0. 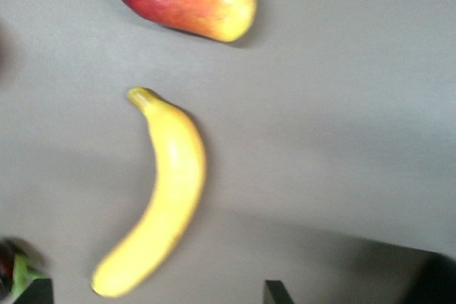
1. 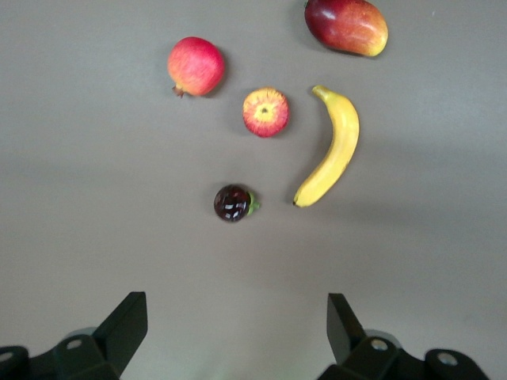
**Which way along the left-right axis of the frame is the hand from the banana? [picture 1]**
left

